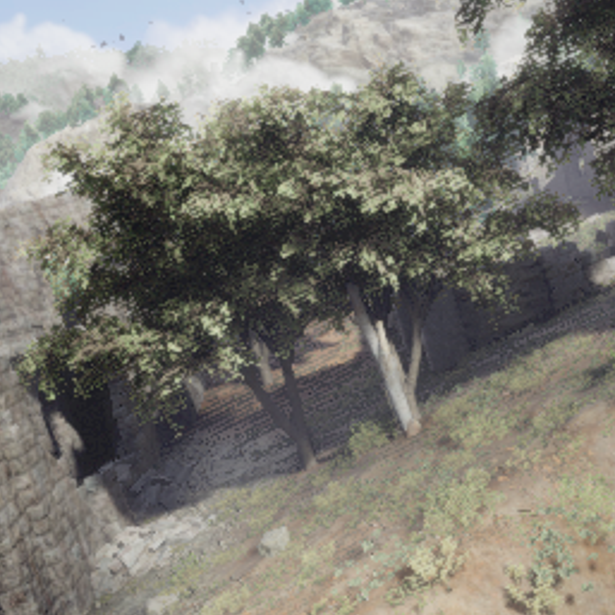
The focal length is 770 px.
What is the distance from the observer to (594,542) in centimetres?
1142

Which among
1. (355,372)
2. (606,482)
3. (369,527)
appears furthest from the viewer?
(355,372)

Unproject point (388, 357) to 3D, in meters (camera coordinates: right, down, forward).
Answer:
(1.97, 1.23, 17.82)

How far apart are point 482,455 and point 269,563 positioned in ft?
15.7

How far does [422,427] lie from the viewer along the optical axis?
59.9 feet

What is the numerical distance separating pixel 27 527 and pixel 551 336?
13.7 m

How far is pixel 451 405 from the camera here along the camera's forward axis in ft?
62.2

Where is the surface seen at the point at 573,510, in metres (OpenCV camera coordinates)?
(4.37, 3.36, 11.83)

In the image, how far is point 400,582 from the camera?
37.4 feet

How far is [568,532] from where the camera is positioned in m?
11.7

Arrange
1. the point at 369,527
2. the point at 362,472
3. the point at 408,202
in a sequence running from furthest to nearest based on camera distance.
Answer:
the point at 362,472 > the point at 408,202 > the point at 369,527

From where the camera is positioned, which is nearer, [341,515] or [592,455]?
[592,455]

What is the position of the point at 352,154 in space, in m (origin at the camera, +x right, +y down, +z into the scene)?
(1.07, -3.19, 16.79)

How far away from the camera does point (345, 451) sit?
19.4m

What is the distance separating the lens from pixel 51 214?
32.9 meters

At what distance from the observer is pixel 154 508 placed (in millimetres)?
24359

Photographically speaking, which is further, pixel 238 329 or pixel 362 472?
pixel 238 329

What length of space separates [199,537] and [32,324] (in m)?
15.2

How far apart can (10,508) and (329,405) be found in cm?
1380

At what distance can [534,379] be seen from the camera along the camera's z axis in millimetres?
18205

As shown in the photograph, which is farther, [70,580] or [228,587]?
[70,580]

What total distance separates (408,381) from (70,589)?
9.13 m

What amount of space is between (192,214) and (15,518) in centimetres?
752
